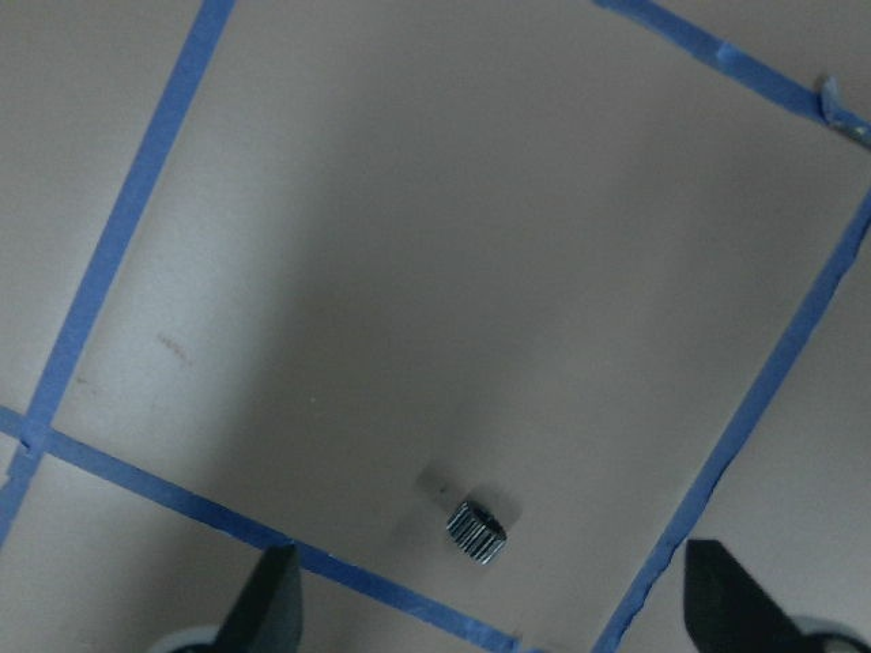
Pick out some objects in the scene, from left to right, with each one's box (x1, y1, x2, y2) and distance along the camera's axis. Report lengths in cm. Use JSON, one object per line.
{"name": "blue tape", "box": [0, 0, 234, 546], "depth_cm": 22.6}
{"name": "blue tape", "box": [0, 407, 23, 439], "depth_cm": 24.2}
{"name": "blue tape", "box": [46, 431, 519, 653], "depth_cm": 24.5}
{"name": "small metal gear", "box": [446, 499, 506, 565], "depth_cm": 25.1}
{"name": "blue tape", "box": [592, 192, 871, 653], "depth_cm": 24.1}
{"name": "blue tape", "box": [593, 0, 871, 131], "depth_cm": 22.6}

